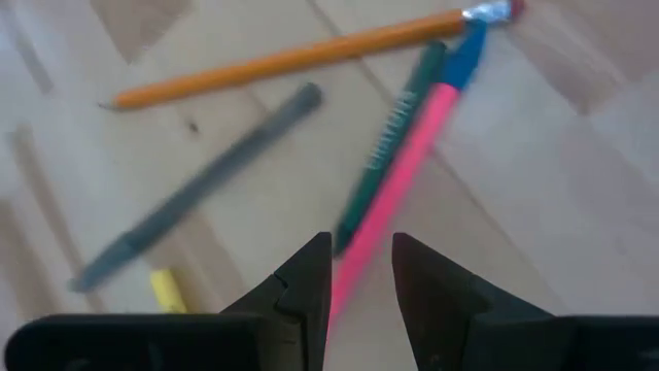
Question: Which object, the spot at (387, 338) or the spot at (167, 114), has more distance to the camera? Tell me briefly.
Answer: the spot at (167, 114)

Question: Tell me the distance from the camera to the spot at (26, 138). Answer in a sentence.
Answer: It's 18 cm away.

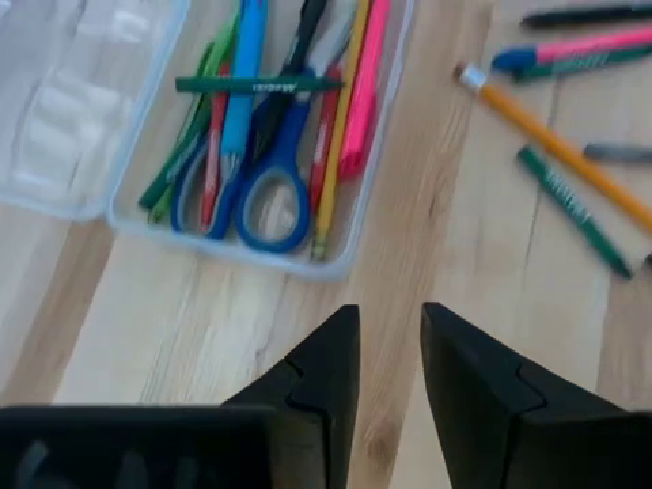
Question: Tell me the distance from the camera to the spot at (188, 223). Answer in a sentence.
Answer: It's 24 cm away.

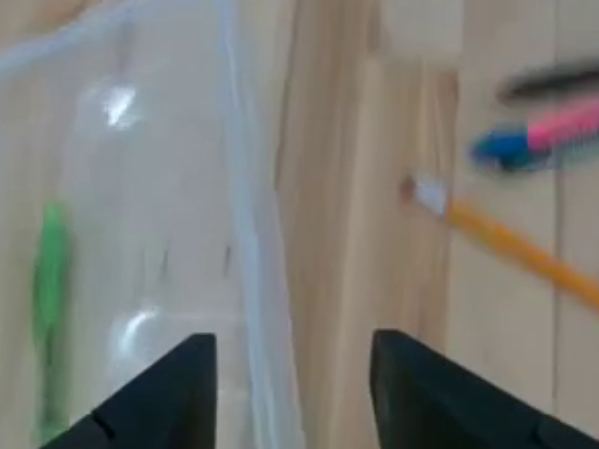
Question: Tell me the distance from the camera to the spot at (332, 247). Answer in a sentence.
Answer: It's 29 cm away.

